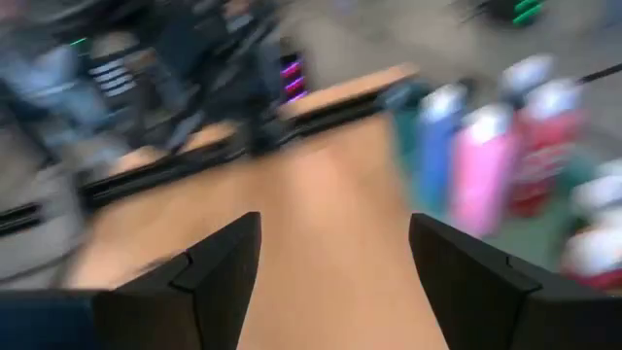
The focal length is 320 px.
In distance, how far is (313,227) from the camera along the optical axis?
0.46 meters

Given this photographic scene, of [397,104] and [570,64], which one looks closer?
[397,104]

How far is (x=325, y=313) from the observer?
1.167 feet

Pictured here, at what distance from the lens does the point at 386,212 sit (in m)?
0.45

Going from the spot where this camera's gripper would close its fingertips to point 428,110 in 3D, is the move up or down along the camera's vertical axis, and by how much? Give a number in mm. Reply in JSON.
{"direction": "up", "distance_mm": 90}

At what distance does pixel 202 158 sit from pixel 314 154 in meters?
0.22

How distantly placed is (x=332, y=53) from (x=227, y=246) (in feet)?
11.92

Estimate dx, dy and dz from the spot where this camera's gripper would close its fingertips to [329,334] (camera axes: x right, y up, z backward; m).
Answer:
(0.011, -0.155, -0.227)

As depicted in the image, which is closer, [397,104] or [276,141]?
[397,104]

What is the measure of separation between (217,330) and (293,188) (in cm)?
46.9

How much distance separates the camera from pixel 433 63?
275.6cm

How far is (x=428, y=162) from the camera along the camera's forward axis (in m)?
0.39

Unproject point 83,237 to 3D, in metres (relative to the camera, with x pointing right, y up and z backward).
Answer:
(-0.398, -0.114, -0.549)

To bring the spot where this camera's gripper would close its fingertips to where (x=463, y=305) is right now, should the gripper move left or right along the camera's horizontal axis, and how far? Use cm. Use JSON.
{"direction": "right", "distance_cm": 2.7}

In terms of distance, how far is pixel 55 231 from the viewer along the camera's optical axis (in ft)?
1.76

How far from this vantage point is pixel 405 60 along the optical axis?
294.3cm

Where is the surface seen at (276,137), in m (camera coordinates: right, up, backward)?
(-0.066, 0.071, -0.634)

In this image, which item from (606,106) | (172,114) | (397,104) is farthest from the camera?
(606,106)

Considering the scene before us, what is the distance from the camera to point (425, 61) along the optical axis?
282.7cm

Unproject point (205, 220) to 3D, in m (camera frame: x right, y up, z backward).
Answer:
(-0.171, -0.078, -0.519)

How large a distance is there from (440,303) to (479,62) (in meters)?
3.01

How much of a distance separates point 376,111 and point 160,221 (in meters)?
0.47

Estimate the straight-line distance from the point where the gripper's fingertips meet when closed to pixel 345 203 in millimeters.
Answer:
378

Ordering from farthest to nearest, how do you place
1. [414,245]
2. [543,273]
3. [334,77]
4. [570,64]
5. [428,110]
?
[334,77]
[570,64]
[428,110]
[414,245]
[543,273]

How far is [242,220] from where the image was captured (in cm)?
9.6

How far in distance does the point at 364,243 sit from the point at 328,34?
4.04 m

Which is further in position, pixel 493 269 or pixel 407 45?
pixel 407 45
